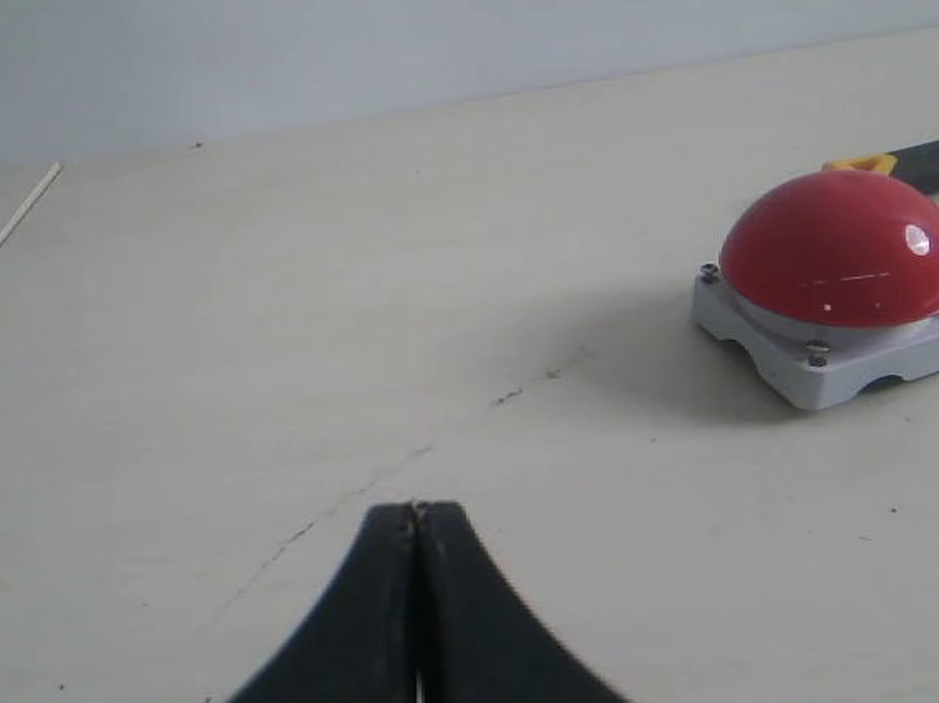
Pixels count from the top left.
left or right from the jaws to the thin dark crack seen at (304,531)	Left.
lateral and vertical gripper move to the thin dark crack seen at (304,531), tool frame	Left 1.7 in and down 4.5 in.
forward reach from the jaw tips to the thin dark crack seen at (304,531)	7.2 in.
